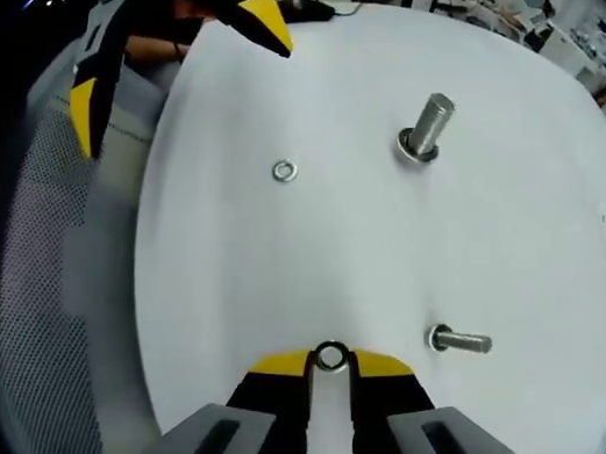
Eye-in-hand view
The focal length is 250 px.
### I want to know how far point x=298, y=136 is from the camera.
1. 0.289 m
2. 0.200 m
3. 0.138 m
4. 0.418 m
2

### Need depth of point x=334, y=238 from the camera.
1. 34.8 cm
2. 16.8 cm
2

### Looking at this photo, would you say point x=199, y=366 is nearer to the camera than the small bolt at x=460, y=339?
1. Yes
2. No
2

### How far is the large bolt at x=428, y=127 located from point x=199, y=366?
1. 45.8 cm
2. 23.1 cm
2

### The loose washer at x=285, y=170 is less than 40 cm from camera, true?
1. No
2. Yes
2

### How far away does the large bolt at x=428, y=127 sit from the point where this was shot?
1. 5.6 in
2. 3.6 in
1

